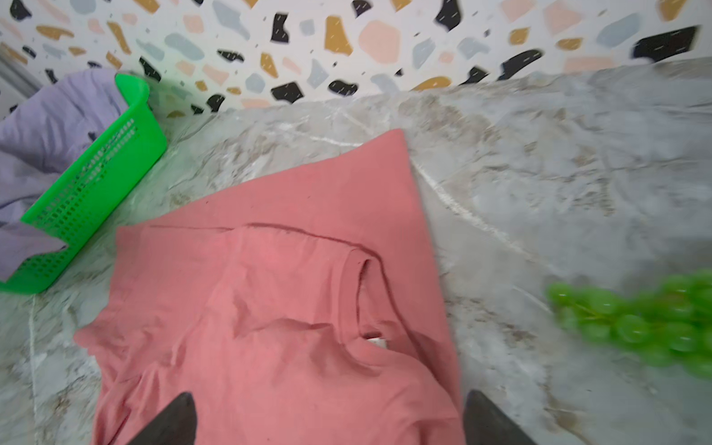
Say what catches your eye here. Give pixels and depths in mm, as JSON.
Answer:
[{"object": "green basket", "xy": [101, 172], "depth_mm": 418}, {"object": "lilac t-shirt", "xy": [11, 176], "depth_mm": 425}, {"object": "coral-red t-shirt", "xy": [278, 293], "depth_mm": 332}]

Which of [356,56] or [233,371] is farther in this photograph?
[356,56]

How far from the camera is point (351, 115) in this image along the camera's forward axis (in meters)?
0.46

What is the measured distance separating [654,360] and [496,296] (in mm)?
103

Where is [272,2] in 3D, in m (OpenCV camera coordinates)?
(-0.115, -0.278, 0.413)

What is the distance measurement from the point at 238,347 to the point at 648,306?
1.128 feet

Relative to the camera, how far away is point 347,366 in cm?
25.3

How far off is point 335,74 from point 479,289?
0.37 metres

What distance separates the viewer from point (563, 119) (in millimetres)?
377

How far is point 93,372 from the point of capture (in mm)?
326

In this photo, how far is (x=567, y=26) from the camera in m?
0.40

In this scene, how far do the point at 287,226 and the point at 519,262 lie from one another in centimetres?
25.4

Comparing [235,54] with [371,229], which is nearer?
[371,229]

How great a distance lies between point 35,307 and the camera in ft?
1.29

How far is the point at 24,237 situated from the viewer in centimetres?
31.6

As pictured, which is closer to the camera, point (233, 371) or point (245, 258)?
point (233, 371)

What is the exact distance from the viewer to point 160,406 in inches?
11.49

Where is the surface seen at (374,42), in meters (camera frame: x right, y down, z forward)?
(0.024, -0.236, 0.440)
